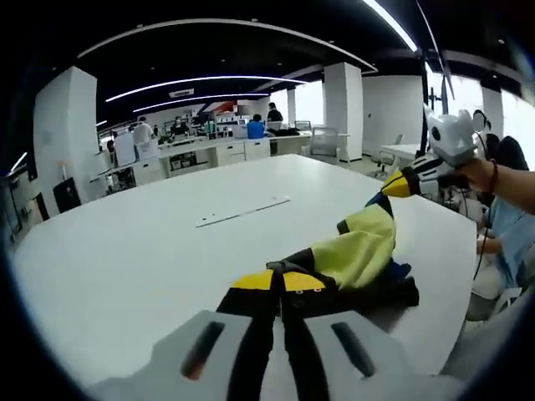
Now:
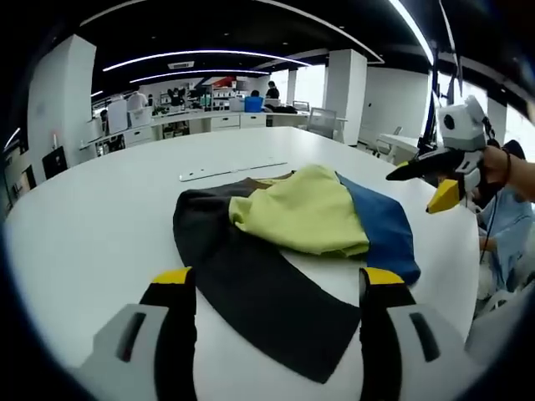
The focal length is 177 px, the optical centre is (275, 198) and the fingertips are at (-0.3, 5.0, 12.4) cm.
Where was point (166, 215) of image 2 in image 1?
[183, 261]
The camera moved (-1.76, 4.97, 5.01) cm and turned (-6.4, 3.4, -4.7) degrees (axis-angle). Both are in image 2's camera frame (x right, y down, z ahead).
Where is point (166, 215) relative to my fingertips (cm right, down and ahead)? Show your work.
Same point in image 1: (183, 261)
Lens distortion: too large to triangulate
Estimated depth ≈ 26.2 cm
Right of the camera ≈ -18.6 cm
Down from the camera ≈ 2.9 cm
From the fingertips = (right, down, depth) - fingertips = (-18.6, 2.9, 26.2) - (-0.3, 5.0, 12.4) = (-18.3, -2.1, 13.8) cm
Between the fingers? no
